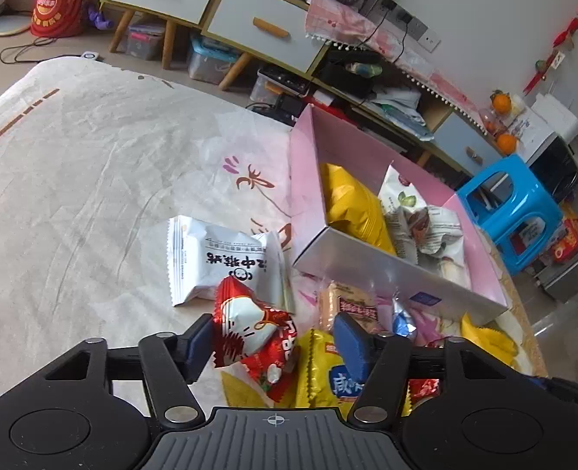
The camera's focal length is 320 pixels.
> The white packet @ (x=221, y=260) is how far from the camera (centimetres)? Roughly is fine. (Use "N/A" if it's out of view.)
19
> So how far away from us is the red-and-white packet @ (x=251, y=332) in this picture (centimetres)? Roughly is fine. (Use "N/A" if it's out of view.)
13
